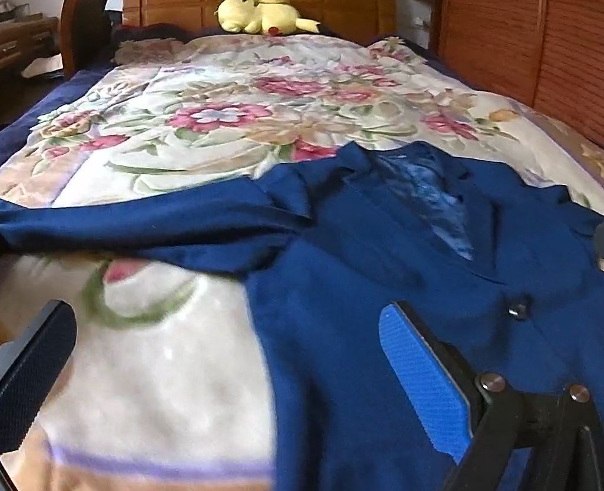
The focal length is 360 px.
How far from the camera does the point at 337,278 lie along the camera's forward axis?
0.290m

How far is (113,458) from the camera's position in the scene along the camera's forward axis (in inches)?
6.35

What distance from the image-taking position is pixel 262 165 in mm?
505

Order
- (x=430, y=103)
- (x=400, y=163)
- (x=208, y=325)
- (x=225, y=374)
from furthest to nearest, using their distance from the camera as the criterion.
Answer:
(x=430, y=103)
(x=400, y=163)
(x=208, y=325)
(x=225, y=374)

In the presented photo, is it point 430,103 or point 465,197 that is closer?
point 465,197

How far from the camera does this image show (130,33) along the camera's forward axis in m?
1.227

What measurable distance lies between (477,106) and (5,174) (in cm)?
101.4

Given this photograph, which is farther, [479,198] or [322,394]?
[479,198]

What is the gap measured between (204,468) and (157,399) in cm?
5.8

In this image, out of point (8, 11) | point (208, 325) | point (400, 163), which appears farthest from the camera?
point (8, 11)

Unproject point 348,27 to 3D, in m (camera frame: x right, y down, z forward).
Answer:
(0.285, -1.068, 1.584)

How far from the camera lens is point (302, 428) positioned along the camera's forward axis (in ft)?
0.613

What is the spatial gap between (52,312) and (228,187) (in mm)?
303

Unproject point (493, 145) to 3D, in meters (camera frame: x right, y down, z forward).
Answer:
(0.418, -0.193, 0.675)

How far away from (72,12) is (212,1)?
827mm

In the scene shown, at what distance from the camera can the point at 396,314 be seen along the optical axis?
0.108 metres

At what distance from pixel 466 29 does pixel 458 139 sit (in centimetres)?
95.7

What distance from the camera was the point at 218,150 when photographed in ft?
1.729

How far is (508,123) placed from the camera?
28.24 inches

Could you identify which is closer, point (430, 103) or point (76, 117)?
point (76, 117)

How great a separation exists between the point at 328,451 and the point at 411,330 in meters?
0.124

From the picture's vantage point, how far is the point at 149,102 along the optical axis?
0.714m

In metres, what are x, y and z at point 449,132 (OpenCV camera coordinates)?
(0.319, -0.222, 0.694)
